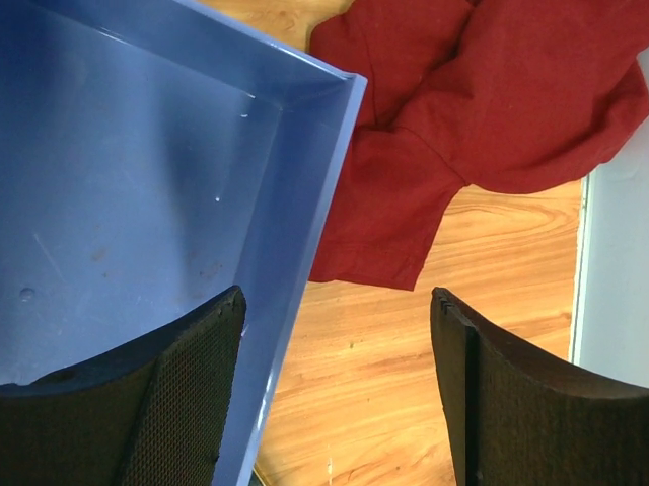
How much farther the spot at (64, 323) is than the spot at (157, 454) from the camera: 10.4 centimetres.
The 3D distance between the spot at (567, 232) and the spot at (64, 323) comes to 43.3 centimetres.
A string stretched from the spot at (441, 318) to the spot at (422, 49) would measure 25.7 centimetres.
